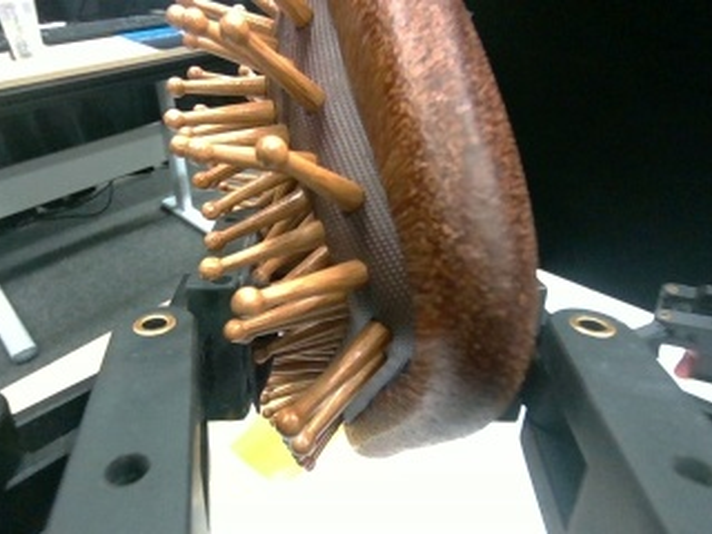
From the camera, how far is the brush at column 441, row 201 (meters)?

0.064

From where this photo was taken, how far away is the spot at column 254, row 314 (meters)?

0.081

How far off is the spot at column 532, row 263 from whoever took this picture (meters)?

0.065

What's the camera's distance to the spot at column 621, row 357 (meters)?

0.077

